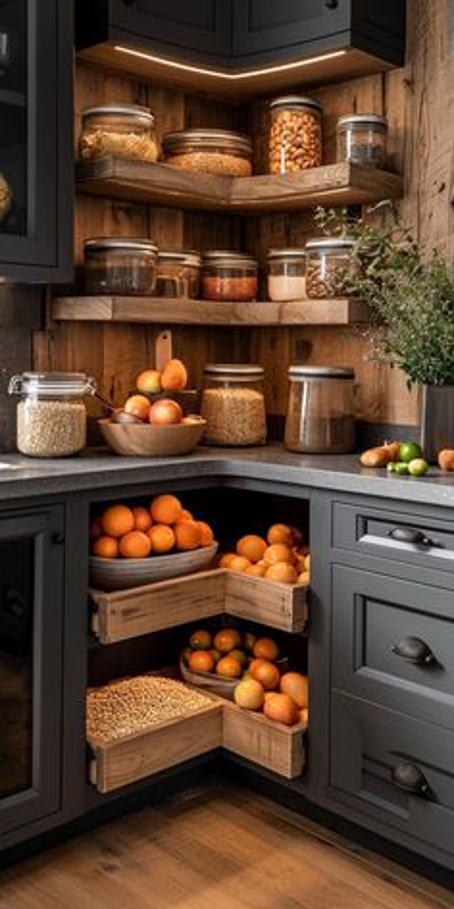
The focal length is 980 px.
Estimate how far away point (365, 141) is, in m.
2.607
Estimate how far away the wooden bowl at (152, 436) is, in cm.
246.3
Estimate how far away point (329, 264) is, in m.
2.619
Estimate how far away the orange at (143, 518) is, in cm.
239.3
